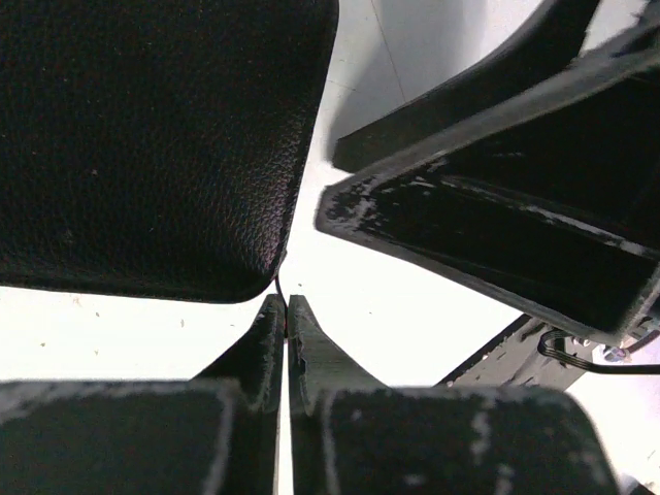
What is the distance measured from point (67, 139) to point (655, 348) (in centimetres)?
55.8

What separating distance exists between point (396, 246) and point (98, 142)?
8.5 centimetres

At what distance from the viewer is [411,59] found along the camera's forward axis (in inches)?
7.64

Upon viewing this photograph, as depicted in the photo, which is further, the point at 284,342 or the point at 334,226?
the point at 334,226

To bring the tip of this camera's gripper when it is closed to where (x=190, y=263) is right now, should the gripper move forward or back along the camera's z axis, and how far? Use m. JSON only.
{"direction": "back", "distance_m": 0.018}

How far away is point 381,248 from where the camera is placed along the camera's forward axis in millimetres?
123

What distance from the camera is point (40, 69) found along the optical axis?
106 mm

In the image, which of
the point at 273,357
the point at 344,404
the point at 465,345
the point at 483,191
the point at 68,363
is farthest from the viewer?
the point at 465,345

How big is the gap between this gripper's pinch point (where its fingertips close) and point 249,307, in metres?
0.058

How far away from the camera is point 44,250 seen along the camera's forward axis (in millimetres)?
111

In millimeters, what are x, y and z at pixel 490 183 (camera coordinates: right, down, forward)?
(39, -16, 112)

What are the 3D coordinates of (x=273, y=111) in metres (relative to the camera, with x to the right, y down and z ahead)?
(-0.018, -0.043, 0.138)

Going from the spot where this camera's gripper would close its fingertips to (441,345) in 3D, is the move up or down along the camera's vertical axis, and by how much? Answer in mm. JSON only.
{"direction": "down", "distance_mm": 44}

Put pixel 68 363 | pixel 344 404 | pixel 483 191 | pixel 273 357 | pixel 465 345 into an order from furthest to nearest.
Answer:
pixel 465 345, pixel 68 363, pixel 483 191, pixel 273 357, pixel 344 404

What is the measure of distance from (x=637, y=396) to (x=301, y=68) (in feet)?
1.821

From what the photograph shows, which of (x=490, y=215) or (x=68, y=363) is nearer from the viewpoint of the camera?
(x=490, y=215)

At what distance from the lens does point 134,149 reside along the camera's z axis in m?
0.118

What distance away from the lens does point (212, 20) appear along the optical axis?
0.126m

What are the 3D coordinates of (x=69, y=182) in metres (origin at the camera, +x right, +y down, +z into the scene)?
(-0.069, -0.017, 0.112)

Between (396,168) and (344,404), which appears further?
(396,168)

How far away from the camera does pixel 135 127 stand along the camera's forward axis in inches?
4.65

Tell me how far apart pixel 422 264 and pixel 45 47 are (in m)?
0.113

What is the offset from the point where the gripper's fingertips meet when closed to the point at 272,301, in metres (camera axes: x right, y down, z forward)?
(-0.003, -0.003, -0.018)

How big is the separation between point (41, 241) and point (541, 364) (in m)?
0.364

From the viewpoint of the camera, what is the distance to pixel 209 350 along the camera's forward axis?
199 millimetres

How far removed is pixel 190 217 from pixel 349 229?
4.7 centimetres

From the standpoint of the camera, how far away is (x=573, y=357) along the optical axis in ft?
1.161
